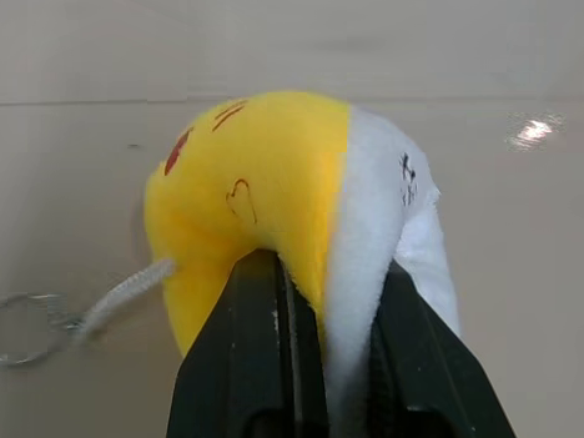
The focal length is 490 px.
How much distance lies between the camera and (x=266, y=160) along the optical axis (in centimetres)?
8.3

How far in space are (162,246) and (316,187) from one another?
59 mm

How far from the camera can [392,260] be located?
0.248 ft

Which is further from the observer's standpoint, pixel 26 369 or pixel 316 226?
pixel 26 369

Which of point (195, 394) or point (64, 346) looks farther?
point (64, 346)

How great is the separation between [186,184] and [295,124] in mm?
37

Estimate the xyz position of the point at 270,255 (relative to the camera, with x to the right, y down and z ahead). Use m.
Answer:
(-0.004, 0.006, 0.080)

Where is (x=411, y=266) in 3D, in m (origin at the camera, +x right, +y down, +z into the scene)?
(0.020, 0.008, 0.085)

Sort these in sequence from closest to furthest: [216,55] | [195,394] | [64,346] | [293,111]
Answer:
1. [195,394]
2. [293,111]
3. [64,346]
4. [216,55]

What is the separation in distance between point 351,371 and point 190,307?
5.9 cm

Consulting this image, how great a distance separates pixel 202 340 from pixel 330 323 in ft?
0.055

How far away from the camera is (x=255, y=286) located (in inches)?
2.78

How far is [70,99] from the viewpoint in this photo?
16.0 cm

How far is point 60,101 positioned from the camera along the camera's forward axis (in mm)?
159

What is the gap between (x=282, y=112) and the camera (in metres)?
0.086

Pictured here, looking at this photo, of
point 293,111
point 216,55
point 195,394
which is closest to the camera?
point 195,394

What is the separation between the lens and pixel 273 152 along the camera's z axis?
0.266ft

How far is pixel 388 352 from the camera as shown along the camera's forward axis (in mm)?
64

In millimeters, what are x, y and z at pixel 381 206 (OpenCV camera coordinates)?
(12, -2, 70)

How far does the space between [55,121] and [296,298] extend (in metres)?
0.125

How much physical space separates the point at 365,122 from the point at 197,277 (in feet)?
0.180

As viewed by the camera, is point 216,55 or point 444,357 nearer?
point 444,357

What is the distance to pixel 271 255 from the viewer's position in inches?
3.15
